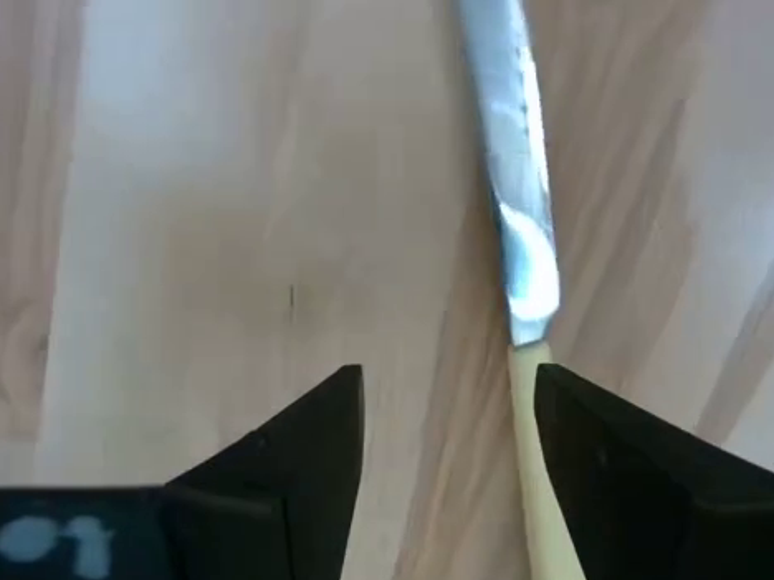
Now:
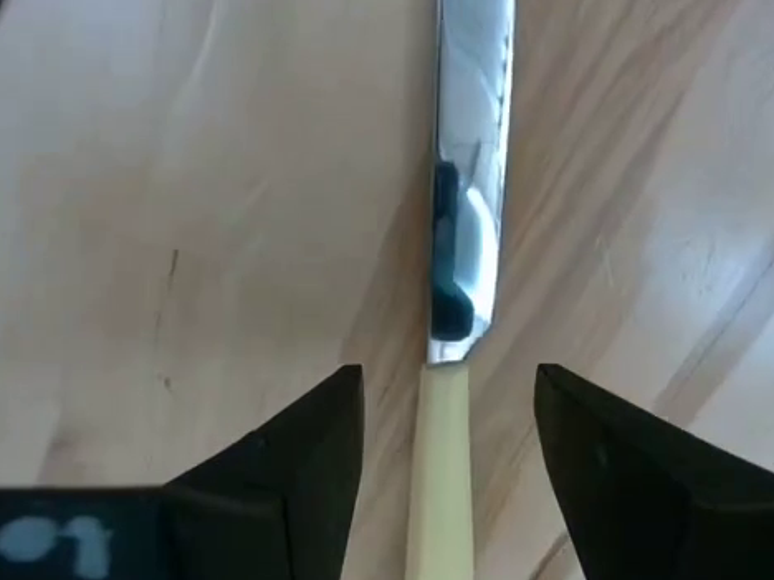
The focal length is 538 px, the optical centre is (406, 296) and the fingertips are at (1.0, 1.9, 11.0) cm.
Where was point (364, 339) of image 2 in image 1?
[454, 331]
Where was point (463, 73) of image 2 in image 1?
[496, 98]
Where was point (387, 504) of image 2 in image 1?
[495, 493]
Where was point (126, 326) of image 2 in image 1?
[256, 345]
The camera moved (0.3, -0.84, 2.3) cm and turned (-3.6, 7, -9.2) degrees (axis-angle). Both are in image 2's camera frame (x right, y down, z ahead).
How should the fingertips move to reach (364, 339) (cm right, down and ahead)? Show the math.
In image 1: (454, 331)
Lens distortion: small
With the camera's turn undone = (454, 331) rotated by (3.6, -7, 9.2) degrees = (385, 299)
Disparity in y = 299 - 339 = -40 px
Pixels from centre = 299 - 296 = 3 px
Depth = (focal length * move down - pixels from centre * move ahead) / disparity = (538 * (-0.84) - 3 * 2.3) / (-40) = (-451.92 - 6.9) / (-40) = -458.82 / (-40) = 11.5 cm
Right of the camera = (x - centre x) * depth / focal length = (364 - 406) * 11.5 / 538 = -0.9 cm
Down from the camera = (y - centre y) * depth / focal length = (339 - 296) * 11.5 / 538 = 0.9 cm
Offset = (right, down, depth) - fingertips = (-0.9, 0.9, 11.5) - (1.0, 1.9, 11.0) = (-1.9, -1.0, 0.5) cm
Between the fingers? maybe
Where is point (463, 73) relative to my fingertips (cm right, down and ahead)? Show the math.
In image 1: (496, 98)
Lens distortion: small
With the camera's turn undone = (496, 98) rotated by (3.6, -7, 9.2) degrees = (464, 74)
Disparity in x = 464 - 463 = 1 px, too small to triangulate
Estimated depth ≈ 10.3 cm
Right of the camera = (x - centre x) * depth / focal length = (463 - 406) * 10.3 / 538 = 1.1 cm
Down from the camera = (y - centre y) * depth / focal length = (73 - 296) * 10.3 / 538 = -4.3 cm
Offset = (right, down, depth) - fingertips = (1.1, -4.3, 10.3) - (1.0, 1.9, 11.0) = (0.1, -6.2, -0.7) cm
Between the fingers? no
